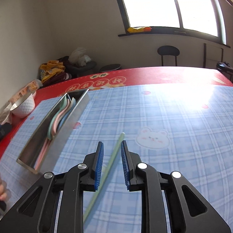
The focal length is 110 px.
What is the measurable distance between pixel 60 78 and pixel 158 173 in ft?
3.075

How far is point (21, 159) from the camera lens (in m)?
0.170

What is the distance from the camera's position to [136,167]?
71 mm

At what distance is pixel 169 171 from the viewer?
14.5 centimetres

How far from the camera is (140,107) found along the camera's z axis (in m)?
0.278

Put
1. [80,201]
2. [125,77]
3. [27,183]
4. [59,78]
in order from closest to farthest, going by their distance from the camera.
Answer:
[80,201], [27,183], [125,77], [59,78]

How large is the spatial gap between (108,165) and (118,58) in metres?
1.202

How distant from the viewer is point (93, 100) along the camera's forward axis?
0.351m

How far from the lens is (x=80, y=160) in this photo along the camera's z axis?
19.3cm

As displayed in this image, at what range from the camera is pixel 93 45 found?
3.442 feet

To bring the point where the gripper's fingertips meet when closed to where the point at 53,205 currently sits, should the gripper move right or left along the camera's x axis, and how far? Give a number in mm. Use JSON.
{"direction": "left", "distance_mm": 33}

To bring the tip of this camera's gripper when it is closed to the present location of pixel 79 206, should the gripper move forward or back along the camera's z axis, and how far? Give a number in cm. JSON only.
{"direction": "back", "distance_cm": 8.3}

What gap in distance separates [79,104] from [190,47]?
136.1 centimetres

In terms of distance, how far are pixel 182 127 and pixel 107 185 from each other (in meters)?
0.182

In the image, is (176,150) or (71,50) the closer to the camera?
(176,150)

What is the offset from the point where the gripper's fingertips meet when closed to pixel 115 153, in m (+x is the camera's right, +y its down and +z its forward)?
(0.004, 0.025, 0.061)

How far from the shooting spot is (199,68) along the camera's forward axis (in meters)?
0.434

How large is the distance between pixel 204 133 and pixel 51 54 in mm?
1431

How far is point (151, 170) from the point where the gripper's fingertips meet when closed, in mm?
69

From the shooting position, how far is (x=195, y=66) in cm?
100.0

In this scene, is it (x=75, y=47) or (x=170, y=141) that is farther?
(x=75, y=47)

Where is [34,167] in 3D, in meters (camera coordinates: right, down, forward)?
(-0.190, 0.120, 0.185)

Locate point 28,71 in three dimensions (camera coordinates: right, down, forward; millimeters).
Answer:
(-789, -416, 705)

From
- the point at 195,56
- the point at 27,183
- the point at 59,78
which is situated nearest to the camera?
the point at 27,183

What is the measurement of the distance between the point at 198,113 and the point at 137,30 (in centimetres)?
110.2

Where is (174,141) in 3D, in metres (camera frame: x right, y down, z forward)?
(0.110, 0.046, 0.185)

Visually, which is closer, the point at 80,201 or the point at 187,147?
the point at 80,201
